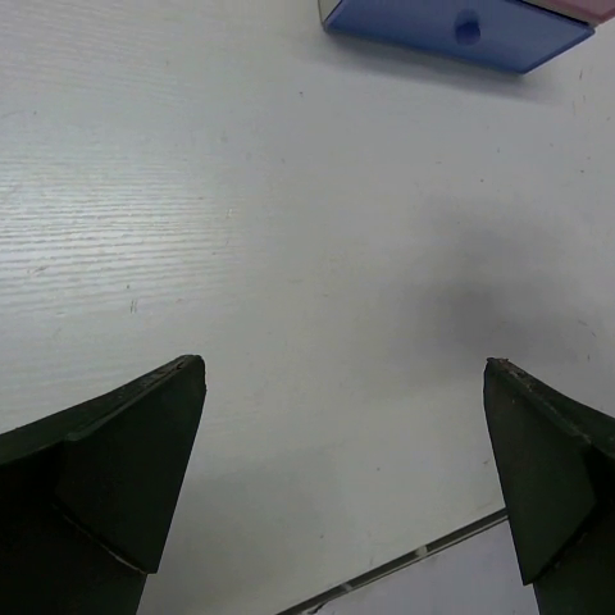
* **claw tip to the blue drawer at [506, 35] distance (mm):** 375
